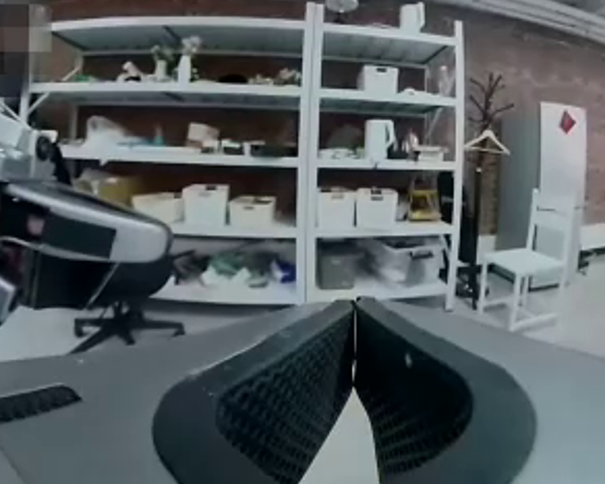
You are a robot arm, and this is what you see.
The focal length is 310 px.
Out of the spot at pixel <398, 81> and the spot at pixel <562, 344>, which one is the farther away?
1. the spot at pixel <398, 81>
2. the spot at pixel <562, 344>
1.
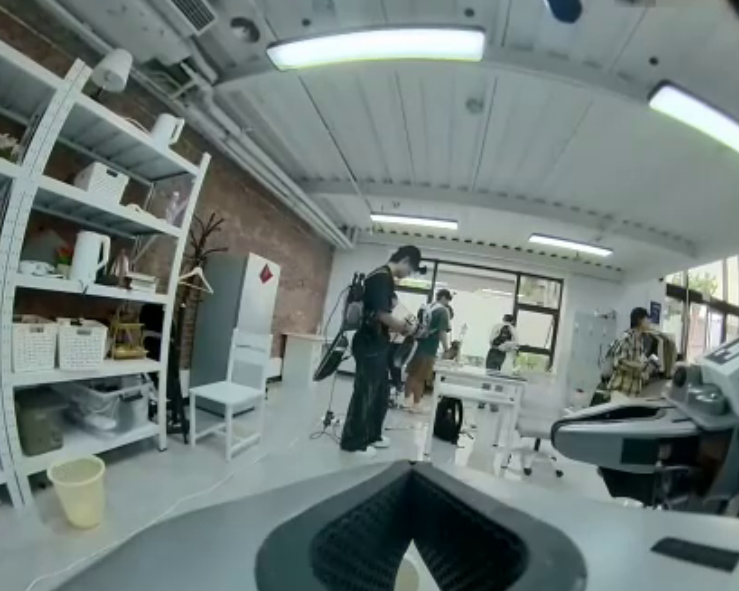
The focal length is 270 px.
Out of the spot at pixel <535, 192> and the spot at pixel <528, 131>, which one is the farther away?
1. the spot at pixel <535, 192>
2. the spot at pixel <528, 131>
1.
